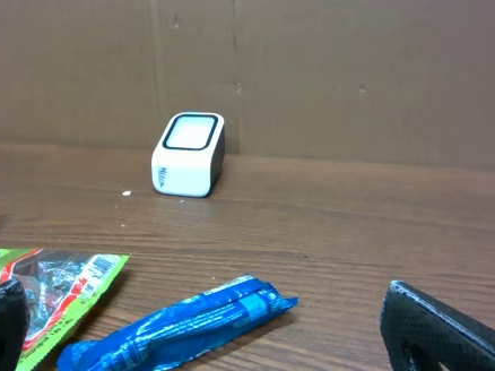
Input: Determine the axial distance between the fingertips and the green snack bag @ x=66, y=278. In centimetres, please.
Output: 19.9 cm
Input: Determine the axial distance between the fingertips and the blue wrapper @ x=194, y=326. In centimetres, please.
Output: 12.8 cm
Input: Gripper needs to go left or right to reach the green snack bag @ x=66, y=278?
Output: left
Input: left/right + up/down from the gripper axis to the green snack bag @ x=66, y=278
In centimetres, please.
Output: left 13.1 cm, down 17.1 cm
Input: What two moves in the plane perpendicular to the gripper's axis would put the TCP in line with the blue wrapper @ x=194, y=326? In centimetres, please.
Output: left 0.6 cm, down 15.2 cm
